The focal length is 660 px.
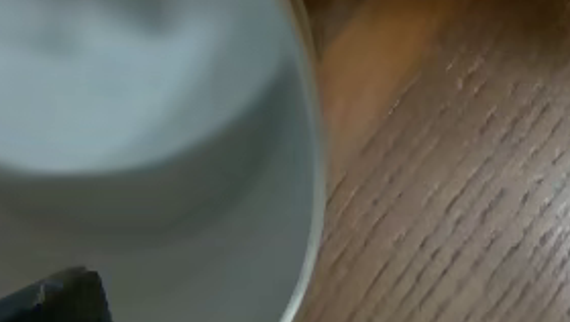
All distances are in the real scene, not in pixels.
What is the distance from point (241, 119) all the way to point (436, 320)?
0.064 m

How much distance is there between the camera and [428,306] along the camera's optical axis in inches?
5.94

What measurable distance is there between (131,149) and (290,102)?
38mm

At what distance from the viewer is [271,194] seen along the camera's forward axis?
13.9cm

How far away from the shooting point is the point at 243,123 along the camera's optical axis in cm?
14.2

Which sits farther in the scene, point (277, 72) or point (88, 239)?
point (88, 239)

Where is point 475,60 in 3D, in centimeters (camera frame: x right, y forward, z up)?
(3.8, 12.6, 2.0)

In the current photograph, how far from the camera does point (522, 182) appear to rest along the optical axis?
13.4 cm

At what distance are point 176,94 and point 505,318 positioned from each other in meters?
0.088

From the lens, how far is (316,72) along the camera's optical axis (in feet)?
0.442

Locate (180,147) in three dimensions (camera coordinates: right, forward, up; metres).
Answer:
(-0.021, 0.148, 0.003)

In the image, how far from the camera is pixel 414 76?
0.428ft

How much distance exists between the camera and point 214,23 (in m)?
0.136

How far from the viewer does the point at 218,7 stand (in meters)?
0.134

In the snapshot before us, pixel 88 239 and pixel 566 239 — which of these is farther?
pixel 88 239

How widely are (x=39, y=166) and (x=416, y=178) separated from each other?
0.081 m

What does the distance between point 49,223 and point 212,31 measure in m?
0.061

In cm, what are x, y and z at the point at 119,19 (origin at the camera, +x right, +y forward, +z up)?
(-3.3, 14.0, 2.9)

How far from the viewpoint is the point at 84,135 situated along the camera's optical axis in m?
0.152
